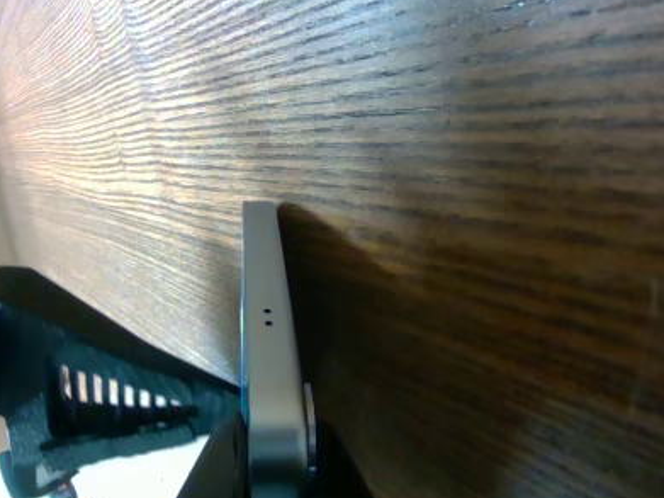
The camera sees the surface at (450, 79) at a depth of 77 mm.
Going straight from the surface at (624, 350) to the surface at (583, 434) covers 14 mm.
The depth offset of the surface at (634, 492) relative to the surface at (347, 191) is -30 mm.
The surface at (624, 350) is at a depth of 68 mm.
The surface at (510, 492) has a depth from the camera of 88 mm.
